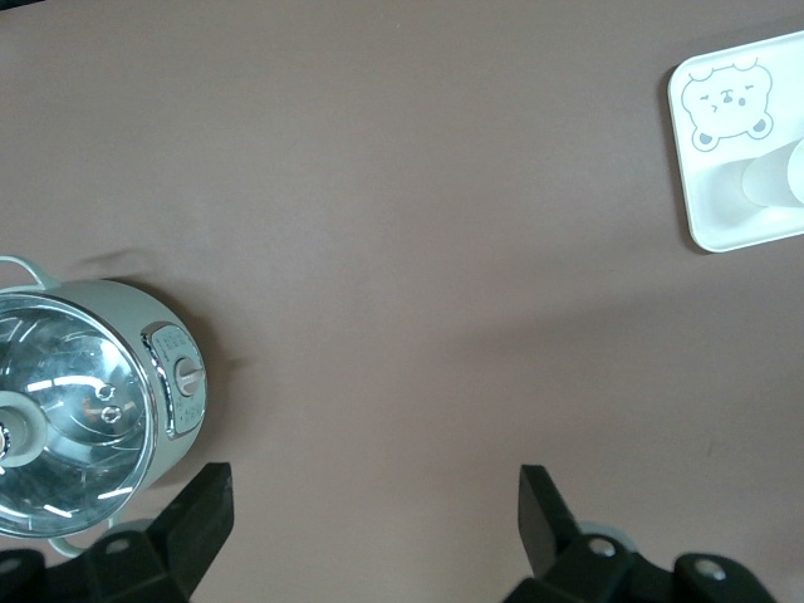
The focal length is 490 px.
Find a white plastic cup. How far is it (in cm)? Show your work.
Position in the image: (774, 175)
Edge pixels: (773, 151), (773, 206)
Apparent size = 206 - 151 = 55 px
Actual size: about 5.8 cm
Depth = focal length * actual size / apparent size = 490 * 5.8 / 55 = 51.7 cm
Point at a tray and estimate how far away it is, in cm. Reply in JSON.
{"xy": [735, 97], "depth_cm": 55.1}
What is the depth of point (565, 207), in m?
0.568
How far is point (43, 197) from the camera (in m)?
0.568
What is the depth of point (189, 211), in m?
0.569
